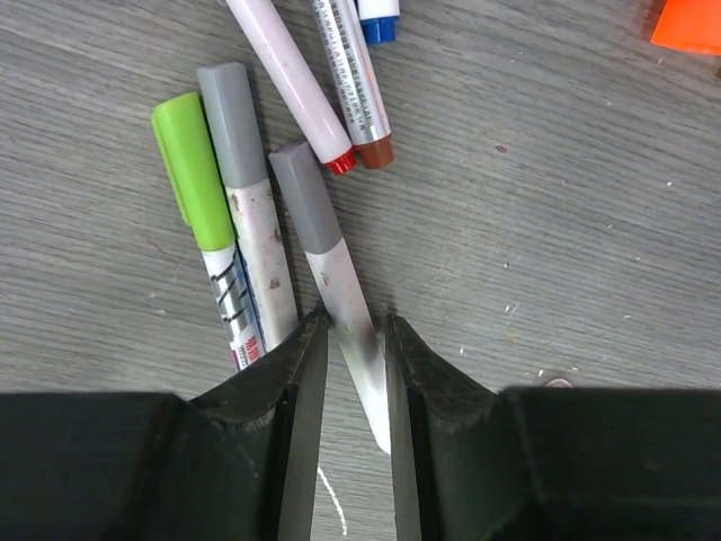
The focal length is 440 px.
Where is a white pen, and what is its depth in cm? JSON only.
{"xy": [294, 163], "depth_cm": 11.7}
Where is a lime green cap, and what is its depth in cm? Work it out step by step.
Pixel: (178, 118)
Endpoints: (172, 100), (215, 250)
Span in the image = sqrt((215 - 172)^2 + (250 - 100)^2) = 156 px
Real span: about 4.1 cm
Distance from the camera = focal length * real span / span in the image = 440 * 4.1 / 156 = 11.6 cm
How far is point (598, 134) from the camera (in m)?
0.130
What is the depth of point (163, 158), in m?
0.119
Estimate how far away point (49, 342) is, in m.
0.148
